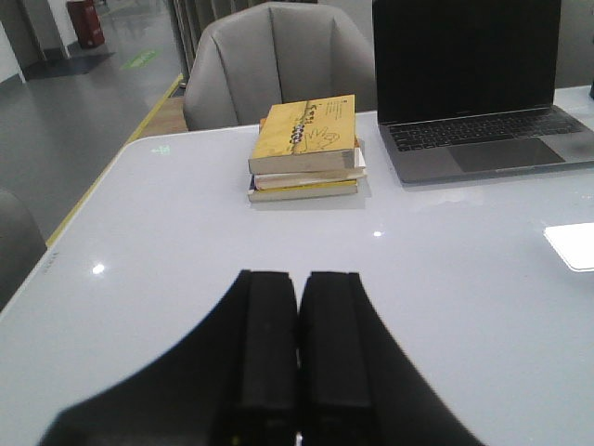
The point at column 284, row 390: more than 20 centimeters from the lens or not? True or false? false
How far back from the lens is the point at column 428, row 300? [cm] roughly 44.5 centimeters
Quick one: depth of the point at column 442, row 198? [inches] roughly 23.5 inches
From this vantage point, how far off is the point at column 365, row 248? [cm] roughly 52.6 centimeters
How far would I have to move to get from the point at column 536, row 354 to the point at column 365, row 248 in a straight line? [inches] roughly 8.0 inches
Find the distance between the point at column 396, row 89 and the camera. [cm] roughly 78.1 centimeters
